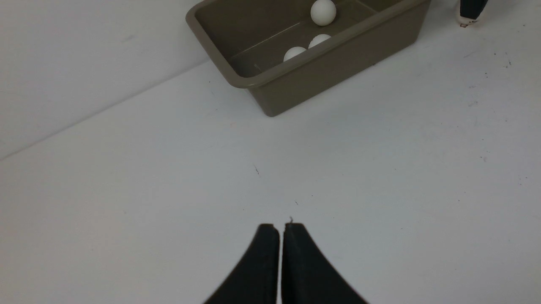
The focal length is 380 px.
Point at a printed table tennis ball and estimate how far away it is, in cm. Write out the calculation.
Position in the image: (322, 18)
Opposite edges: (310, 13), (336, 13)
Span in the image = 336 − 310 = 26 px
Physical span ≈ 3.9 cm
Distance = focal length × physical span ÷ span in the image = 380 × 3.9 ÷ 26 = 57.0 cm
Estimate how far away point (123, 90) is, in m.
0.599
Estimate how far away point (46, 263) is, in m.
0.441
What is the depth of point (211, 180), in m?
0.463
